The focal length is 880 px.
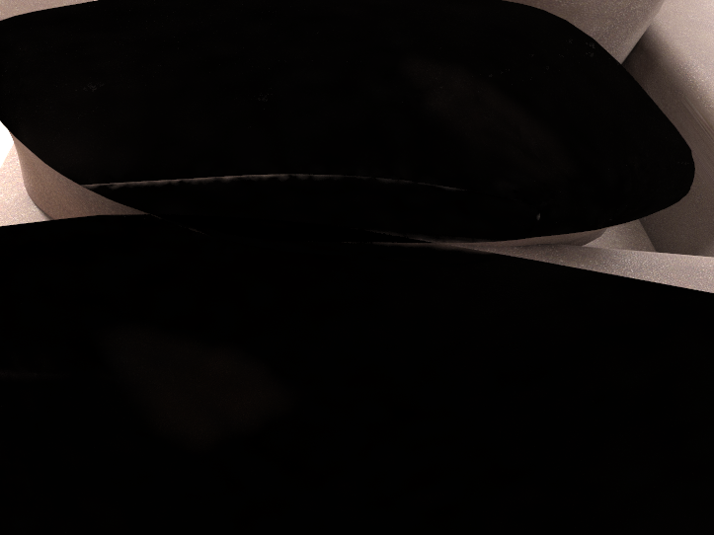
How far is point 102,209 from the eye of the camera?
934 millimetres

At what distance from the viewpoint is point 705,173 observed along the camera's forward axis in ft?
4.03

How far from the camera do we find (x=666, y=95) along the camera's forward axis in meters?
1.37

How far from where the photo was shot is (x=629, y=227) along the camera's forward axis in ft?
4.40

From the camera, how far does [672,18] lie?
5.06 ft

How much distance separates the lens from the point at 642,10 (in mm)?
1265

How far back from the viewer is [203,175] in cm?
125

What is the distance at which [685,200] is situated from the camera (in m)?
1.28

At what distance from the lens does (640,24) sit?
132cm
